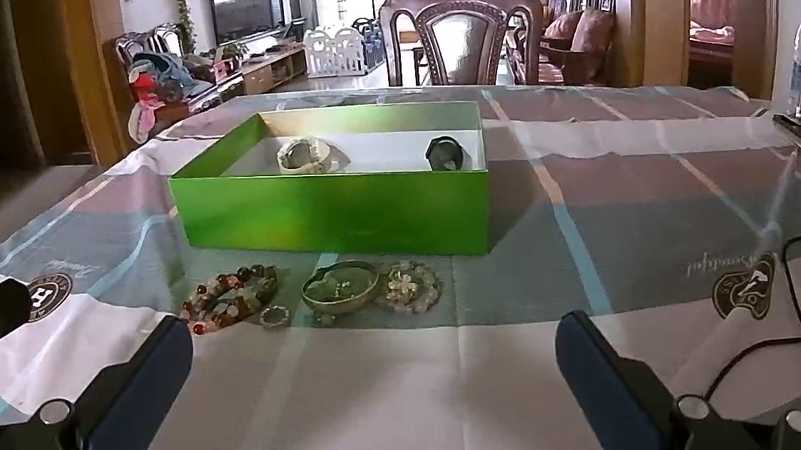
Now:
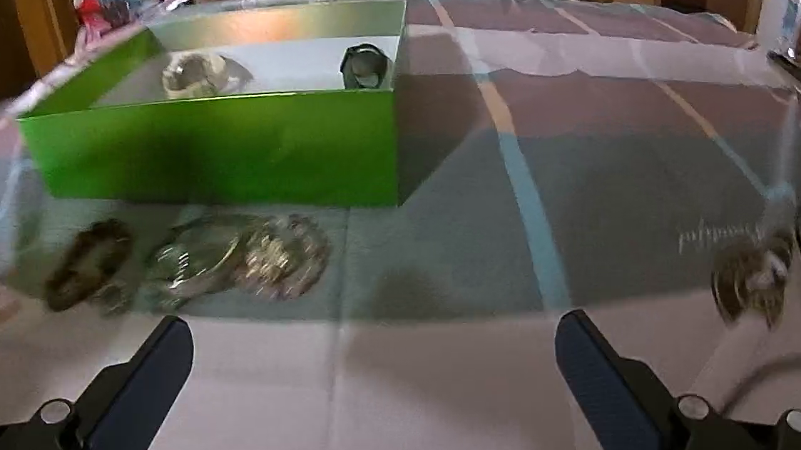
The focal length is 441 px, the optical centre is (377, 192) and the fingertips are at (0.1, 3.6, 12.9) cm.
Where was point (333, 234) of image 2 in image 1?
[442, 273]
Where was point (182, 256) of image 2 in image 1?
[335, 286]
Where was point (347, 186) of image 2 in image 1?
[444, 241]
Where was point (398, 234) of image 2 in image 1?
[489, 272]
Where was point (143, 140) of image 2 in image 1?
[274, 204]
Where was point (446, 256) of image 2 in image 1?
[524, 285]
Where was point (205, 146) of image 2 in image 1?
[327, 211]
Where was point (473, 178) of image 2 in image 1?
[537, 235]
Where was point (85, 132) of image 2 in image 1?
[222, 196]
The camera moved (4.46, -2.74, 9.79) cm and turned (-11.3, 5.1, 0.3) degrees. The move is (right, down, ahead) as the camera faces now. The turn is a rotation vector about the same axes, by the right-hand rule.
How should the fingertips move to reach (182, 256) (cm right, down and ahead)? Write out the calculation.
Same point in image 1: (335, 286)
Lens distortion: too large to triangulate
Depth by eye ≈ 22.8 cm
Right of the camera ≈ -10.9 cm
Down from the camera ≈ 3.6 cm
Offset = (right, down, depth) − fingertips = (-10.9, 3.6, 22.8) − (0.1, 3.6, 12.9) = (-11.0, 0.0, 9.9) cm
Would the fingertips close on that exact spot? no
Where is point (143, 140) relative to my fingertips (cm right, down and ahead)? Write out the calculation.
Same point in image 1: (274, 204)
Lens distortion: too large to triangulate
Depth by eye ≈ 23.6 cm
Right of the camera ≈ -14.0 cm
Down from the camera ≈ -3.1 cm
Offset = (right, down, depth) − fingertips = (-14.0, -3.1, 23.6) − (0.1, 3.6, 12.9) = (-14.1, -6.7, 10.7) cm
Would the fingertips close on that exact spot? no
